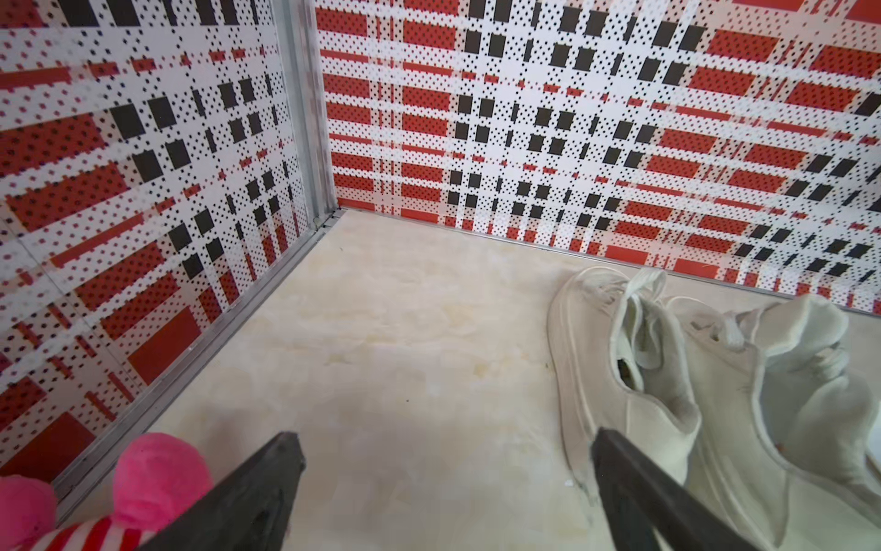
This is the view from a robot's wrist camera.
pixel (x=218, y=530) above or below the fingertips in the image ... below
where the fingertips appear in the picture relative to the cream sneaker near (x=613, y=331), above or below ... below
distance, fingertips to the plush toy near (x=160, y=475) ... 0.164 meters
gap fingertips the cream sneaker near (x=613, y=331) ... 0.201 meters
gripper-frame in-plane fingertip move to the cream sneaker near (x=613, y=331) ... 0.133 meters to the right and 0.062 meters down
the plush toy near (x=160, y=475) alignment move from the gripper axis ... 0.145 meters to the left and 0.069 meters down
